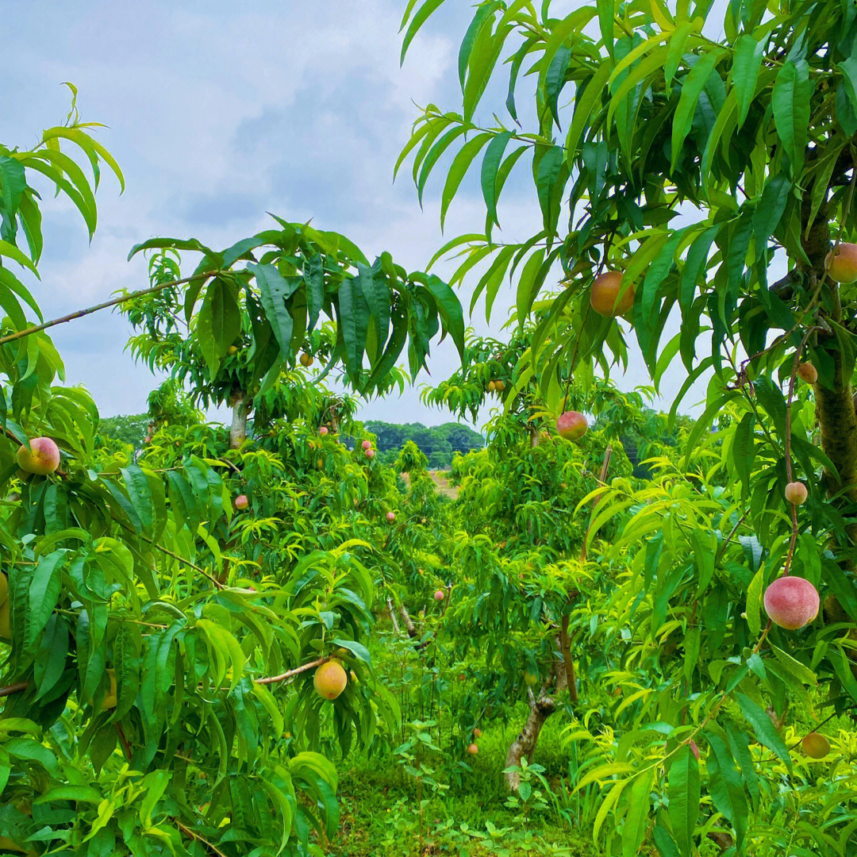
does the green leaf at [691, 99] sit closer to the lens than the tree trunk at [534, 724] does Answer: yep
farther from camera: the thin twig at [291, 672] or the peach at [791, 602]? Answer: thin twig
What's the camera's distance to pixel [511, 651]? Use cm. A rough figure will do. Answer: 364
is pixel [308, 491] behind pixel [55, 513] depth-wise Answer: yep
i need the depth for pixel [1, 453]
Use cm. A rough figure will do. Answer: 153
